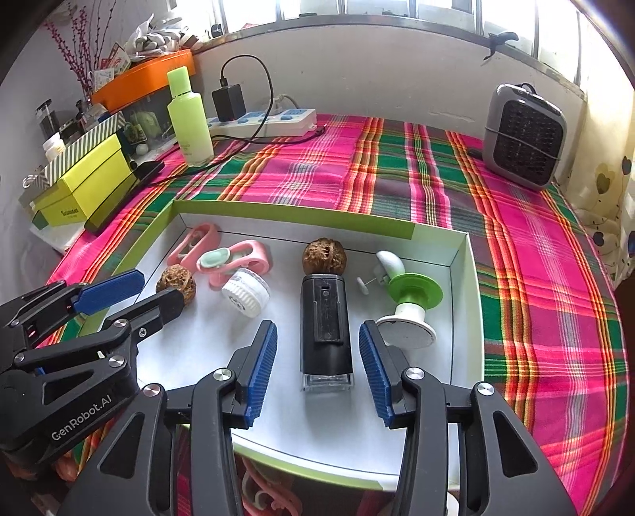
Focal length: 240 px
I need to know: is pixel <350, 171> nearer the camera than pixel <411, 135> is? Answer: yes
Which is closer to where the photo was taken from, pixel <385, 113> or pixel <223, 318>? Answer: When pixel <385, 113> and pixel <223, 318> are compared by distance to the camera, the closer is pixel <223, 318>.
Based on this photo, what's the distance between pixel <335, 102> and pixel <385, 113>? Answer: Measured point to point, pixel <335, 102> and pixel <385, 113> are 11.1 centimeters apart.
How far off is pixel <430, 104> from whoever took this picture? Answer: The camera's distance to pixel <430, 104> comes out to 38.3 centimeters.
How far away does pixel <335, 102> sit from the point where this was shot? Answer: The z-distance from the camera to pixel <335, 102> is 44.4 centimeters.
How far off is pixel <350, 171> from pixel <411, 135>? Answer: distance from pixel <411, 135> to pixel <350, 171> is roughly 16.9 centimeters
